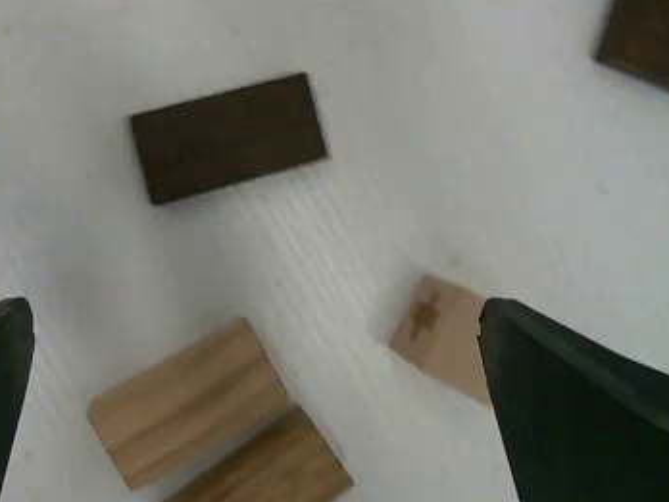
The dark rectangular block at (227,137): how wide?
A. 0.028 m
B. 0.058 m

A. 0.028 m

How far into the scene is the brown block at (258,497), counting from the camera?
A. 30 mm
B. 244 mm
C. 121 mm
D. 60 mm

B. 244 mm

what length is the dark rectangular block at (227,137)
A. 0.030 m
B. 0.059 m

B. 0.059 m

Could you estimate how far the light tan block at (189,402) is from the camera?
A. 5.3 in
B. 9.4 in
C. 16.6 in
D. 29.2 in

B. 9.4 in

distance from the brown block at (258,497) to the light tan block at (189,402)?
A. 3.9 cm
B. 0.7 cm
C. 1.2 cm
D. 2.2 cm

A. 3.9 cm

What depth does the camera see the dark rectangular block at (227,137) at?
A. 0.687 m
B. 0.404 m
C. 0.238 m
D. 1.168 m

C. 0.238 m

